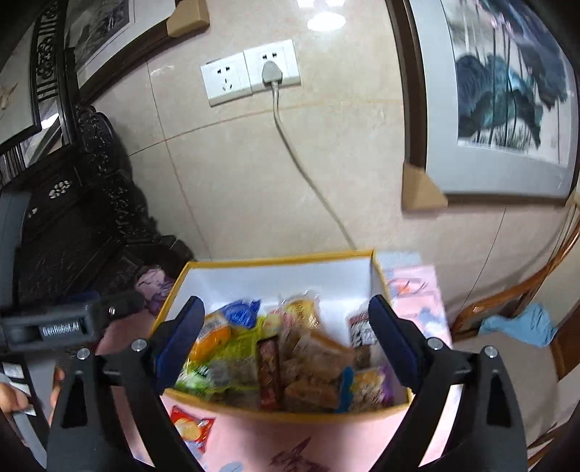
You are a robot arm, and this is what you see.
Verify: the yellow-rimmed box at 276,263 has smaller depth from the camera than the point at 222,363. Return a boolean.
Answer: false
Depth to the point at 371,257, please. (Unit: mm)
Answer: 320
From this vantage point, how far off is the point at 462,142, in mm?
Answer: 283
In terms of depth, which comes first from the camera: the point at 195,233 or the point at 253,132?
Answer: point at 253,132
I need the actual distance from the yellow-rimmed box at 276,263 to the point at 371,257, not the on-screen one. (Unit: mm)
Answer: 148
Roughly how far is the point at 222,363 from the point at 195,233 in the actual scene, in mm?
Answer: 362
